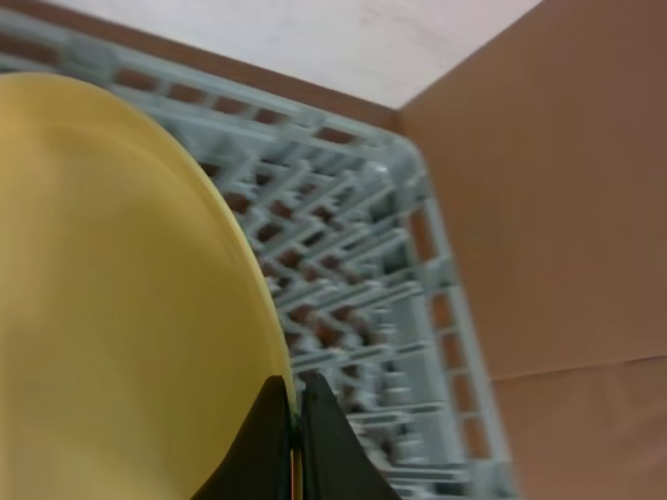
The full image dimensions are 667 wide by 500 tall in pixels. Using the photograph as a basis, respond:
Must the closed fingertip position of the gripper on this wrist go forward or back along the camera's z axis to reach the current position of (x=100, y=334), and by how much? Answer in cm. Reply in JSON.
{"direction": "forward", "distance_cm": 2.6}

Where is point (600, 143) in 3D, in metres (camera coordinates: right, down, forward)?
(0.280, -0.112, 0.504)

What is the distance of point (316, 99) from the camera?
0.579 meters

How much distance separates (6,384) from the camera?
0.121m

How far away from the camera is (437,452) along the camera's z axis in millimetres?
417

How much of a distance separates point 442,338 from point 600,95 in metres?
0.312

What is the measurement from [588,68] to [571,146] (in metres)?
0.084

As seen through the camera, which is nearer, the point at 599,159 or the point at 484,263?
the point at 599,159

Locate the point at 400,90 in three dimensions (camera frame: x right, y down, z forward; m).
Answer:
(0.094, -0.227, 0.652)

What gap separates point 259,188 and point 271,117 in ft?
0.227

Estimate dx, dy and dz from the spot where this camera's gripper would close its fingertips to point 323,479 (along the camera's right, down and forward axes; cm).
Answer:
(0.9, -0.6, -3.8)

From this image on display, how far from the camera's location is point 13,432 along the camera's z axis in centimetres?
11.9

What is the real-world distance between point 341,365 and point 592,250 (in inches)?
11.61

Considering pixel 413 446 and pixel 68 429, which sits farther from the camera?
pixel 413 446

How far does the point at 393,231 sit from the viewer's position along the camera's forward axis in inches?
19.09

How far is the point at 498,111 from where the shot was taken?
58.3 centimetres

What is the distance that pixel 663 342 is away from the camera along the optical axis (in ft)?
1.503

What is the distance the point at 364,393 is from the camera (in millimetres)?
438

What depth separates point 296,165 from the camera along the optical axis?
0.452 meters

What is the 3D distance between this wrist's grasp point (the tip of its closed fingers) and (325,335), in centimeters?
34.7

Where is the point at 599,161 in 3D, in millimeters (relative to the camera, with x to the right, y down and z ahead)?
(278, -93, 503)

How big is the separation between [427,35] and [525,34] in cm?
11.7

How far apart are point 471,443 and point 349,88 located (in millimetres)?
450

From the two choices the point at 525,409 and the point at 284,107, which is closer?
the point at 284,107

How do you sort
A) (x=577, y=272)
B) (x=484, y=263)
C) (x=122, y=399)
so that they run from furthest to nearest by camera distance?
1. (x=484, y=263)
2. (x=577, y=272)
3. (x=122, y=399)

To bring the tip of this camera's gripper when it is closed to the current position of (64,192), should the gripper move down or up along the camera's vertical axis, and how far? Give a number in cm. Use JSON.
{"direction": "up", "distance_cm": 5.1}

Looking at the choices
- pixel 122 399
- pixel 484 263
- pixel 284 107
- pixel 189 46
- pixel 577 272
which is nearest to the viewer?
pixel 122 399
